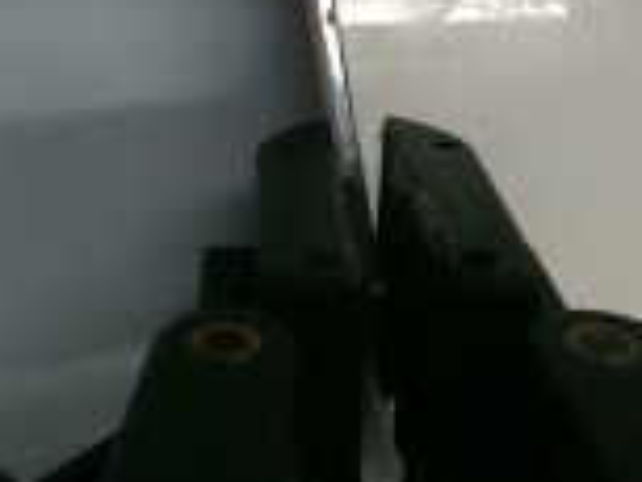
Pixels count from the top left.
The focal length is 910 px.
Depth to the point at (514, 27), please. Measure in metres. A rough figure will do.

The point at (514, 27) sits about 0.14 metres away.

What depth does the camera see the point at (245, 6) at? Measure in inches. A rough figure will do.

Depth: 5 inches.

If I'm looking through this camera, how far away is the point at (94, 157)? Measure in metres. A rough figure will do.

Looks like 0.11 metres.

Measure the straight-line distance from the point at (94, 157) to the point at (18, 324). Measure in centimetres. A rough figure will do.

Estimated: 2 centimetres.

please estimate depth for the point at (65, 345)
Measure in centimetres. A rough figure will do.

It's roughly 11 centimetres from the lens.

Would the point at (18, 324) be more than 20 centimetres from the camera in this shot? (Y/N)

N.

